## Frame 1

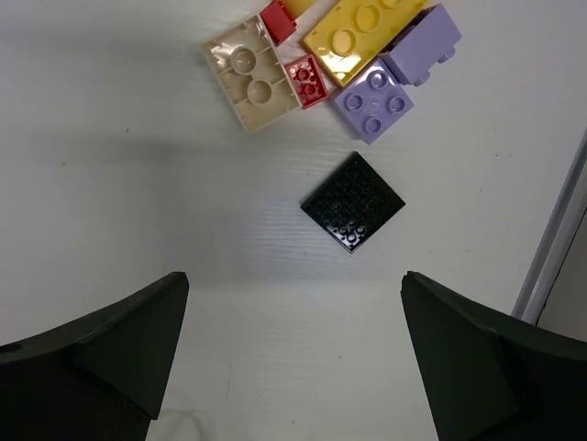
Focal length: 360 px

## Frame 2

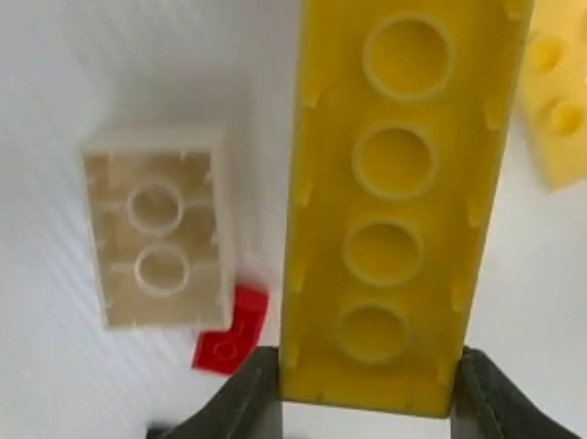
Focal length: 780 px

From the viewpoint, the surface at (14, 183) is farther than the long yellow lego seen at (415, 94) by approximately 0.093 metres.
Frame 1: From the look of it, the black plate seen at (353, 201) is 0.223 metres from the camera.
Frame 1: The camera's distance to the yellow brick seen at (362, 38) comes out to 0.181 metres.
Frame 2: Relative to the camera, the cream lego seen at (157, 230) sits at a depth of 0.187 metres.
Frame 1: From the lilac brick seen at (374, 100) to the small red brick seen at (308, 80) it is 0.036 metres.
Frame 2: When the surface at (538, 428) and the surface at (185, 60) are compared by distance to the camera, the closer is the surface at (538, 428).
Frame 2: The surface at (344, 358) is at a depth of 0.134 metres.
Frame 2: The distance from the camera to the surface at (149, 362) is 0.224 metres.
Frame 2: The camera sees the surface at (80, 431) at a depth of 0.233 metres.
